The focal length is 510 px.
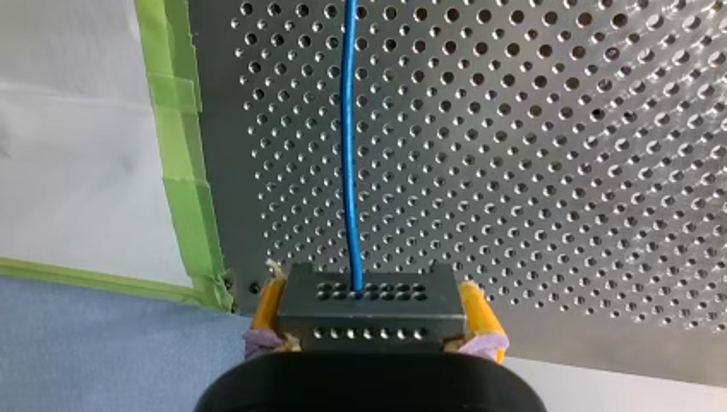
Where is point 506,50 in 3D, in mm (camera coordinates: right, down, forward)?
(92, -111, 338)

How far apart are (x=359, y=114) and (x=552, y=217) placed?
0.166m

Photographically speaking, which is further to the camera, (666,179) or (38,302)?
(38,302)

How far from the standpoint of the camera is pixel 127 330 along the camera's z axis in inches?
24.28

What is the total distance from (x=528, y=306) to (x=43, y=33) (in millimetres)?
456

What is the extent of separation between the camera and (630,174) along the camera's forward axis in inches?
14.29

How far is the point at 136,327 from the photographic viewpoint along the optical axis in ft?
2.015

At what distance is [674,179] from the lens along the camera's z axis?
0.360 meters

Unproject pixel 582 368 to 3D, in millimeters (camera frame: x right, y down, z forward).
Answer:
(196, 134, 469)

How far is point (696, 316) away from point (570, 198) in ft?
0.495

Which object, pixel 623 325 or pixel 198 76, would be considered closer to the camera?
pixel 198 76

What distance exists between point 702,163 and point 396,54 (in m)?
0.219

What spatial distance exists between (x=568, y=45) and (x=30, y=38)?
0.413 metres

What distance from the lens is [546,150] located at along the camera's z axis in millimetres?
370

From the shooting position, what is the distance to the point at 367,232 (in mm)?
439

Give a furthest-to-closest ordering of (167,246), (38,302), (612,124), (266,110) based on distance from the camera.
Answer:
(38,302)
(167,246)
(266,110)
(612,124)

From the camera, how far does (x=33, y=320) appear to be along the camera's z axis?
24.46 inches

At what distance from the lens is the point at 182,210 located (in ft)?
1.541

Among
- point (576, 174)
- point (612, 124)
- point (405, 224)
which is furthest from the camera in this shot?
point (405, 224)

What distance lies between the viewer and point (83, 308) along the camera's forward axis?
0.610 meters

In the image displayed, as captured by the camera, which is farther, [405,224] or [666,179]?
[405,224]

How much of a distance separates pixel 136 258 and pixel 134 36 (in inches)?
9.01

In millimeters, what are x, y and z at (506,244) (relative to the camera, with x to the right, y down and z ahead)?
(113, 19, 415)
